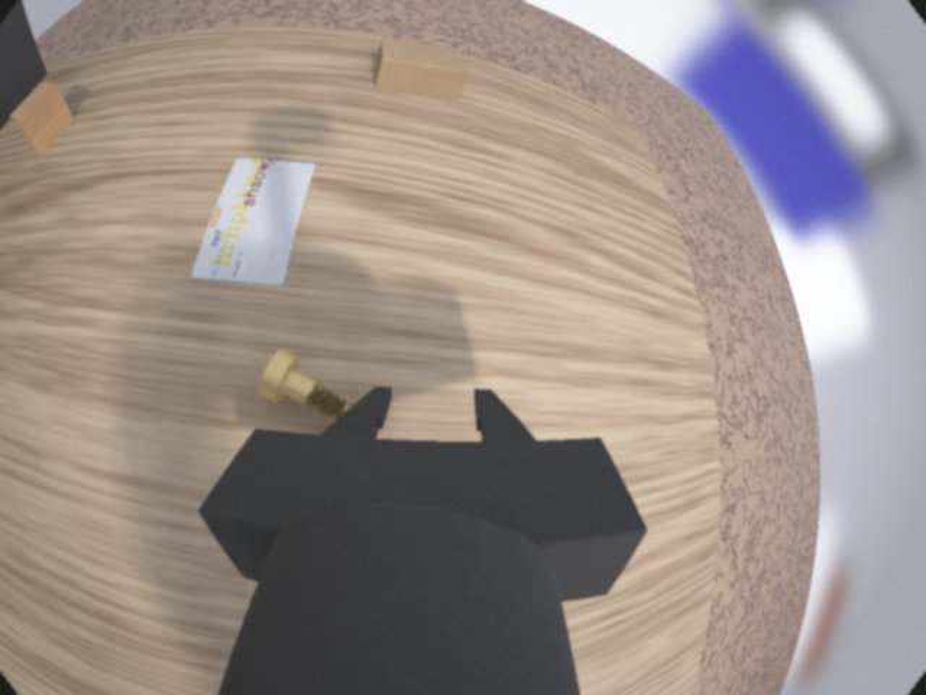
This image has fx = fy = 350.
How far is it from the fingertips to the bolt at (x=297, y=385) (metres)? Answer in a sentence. The straight-line distance between the gripper tips and the bolt at (x=297, y=385) is 0.061 metres.
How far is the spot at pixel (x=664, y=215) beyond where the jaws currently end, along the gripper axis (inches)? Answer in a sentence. The along-axis distance from the fingertips to the spot at pixel (x=664, y=215) works out to 7.5 inches.
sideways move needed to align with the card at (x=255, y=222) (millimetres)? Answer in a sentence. In the left-right direction, the card at (x=255, y=222) is displaced from the claw by 100 millimetres left.
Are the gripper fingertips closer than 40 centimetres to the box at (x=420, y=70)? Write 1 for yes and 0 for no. 1
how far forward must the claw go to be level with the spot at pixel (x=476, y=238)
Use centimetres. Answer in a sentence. The approach depth from the fingertips to the spot at pixel (x=476, y=238) is about 7.9 centimetres.
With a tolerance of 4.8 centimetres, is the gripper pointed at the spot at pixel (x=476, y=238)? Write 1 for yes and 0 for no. 0
